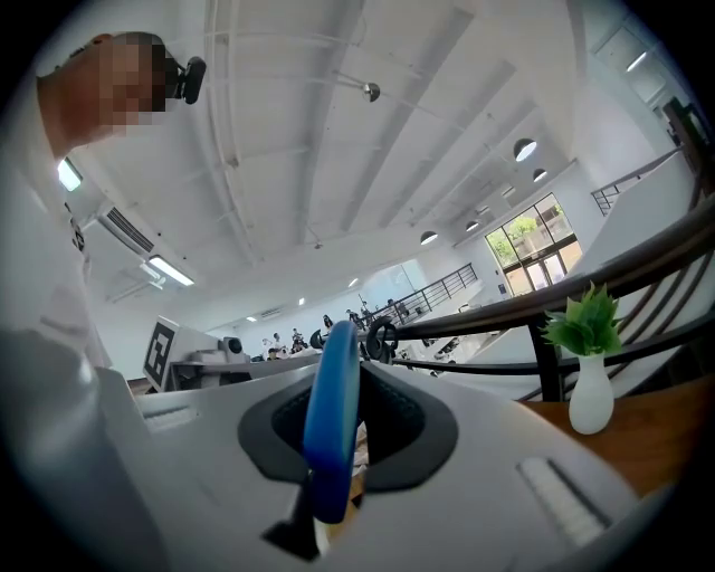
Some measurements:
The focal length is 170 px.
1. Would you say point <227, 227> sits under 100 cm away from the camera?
no
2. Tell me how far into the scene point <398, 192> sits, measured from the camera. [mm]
I'd say 4522 mm.
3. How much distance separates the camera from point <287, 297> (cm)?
454.7 cm.
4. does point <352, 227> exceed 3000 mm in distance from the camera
yes
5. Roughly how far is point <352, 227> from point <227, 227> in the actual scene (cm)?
I get 350.5 cm.
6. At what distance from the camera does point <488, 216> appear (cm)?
506.6 cm or so.
